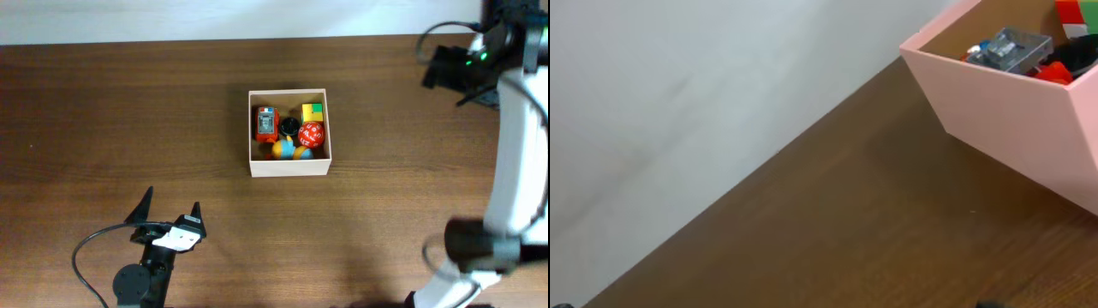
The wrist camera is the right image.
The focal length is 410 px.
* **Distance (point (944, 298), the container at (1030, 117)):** 13 cm.
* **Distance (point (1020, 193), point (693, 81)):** 45 cm.
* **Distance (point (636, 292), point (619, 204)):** 14 cm.
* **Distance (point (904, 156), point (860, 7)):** 28 cm.
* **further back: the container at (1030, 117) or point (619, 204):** Point (619, 204).
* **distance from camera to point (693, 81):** 58 cm.
